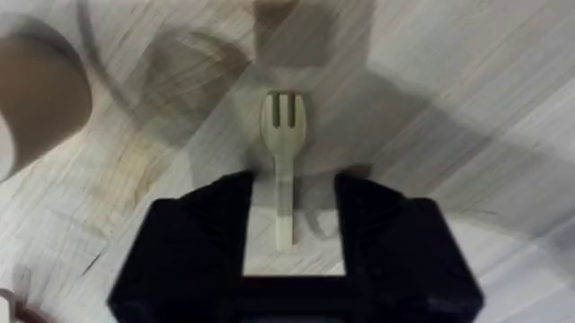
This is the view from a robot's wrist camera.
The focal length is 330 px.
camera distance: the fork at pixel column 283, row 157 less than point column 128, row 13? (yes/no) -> no
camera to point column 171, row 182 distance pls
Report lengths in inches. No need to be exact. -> 8in
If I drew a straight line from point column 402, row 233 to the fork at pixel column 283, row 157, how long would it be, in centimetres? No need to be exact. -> 9cm
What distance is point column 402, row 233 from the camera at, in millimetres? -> 130mm
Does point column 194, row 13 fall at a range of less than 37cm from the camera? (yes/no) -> yes
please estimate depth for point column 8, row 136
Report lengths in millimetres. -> 132mm
